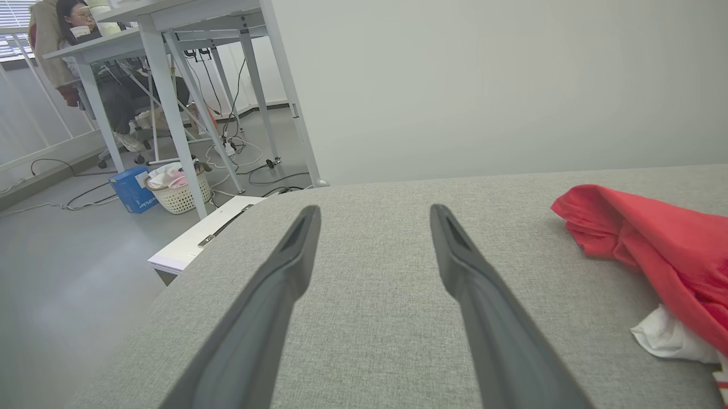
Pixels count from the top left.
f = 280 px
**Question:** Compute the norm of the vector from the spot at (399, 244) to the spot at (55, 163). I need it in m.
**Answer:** Around 3.057 m.

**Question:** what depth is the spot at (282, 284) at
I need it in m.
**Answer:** Around 0.073 m.

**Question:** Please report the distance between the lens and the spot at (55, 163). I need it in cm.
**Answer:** I'd estimate 207.1 cm.

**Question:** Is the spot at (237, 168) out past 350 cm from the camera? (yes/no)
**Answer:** No.

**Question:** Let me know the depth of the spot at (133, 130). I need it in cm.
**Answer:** 210.6 cm from the camera.

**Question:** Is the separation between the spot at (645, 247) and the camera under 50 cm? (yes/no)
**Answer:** Yes.

